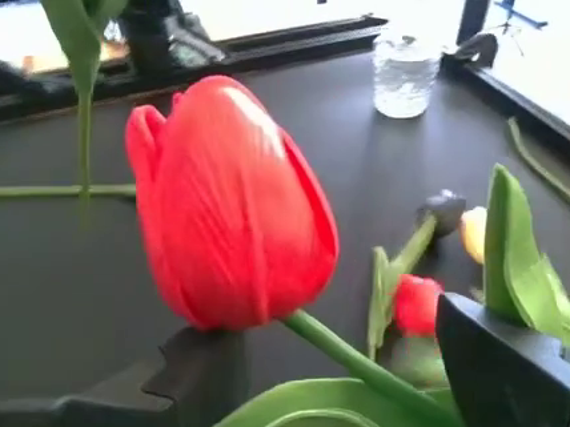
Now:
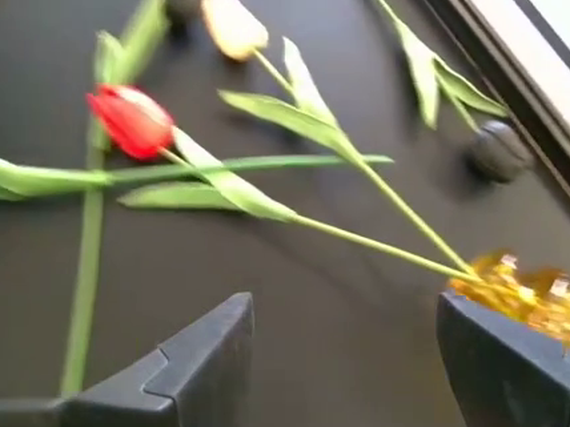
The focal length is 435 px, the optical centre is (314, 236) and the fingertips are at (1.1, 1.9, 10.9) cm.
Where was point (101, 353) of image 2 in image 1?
out of view
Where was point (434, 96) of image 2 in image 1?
out of view
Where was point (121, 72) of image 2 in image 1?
[393, 280]
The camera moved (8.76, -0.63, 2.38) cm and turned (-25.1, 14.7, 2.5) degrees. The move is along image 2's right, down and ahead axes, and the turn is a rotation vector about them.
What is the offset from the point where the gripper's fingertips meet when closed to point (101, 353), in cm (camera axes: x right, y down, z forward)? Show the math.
Match in image 1: out of view, so can't triangulate
Depth by eye ~ 23.8 cm
Right of the camera ~ -11.8 cm
Down from the camera ~ 6.5 cm
Offset = (right, down, depth) - fingertips = (-11.8, 6.5, 23.8) - (1.1, 1.9, 10.9) = (-12.9, 4.6, 12.9) cm
Between the fingers? no
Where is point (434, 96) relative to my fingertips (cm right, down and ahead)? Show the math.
Match in image 1: out of view, so can't triangulate
Depth by eye ~ 32.3 cm
Right of the camera = (x - centre x) * depth / focal length = (434 - 314) * 32.3 / 435 = 8.9 cm
Down from the camera = (y - centre y) * depth / focal length = (96 - 236) * 32.3 / 435 = -10.4 cm
Offset = (right, down, depth) - fingertips = (8.9, -10.4, 32.3) - (1.1, 1.9, 10.9) = (7.8, -12.3, 21.4) cm
Between the fingers? no
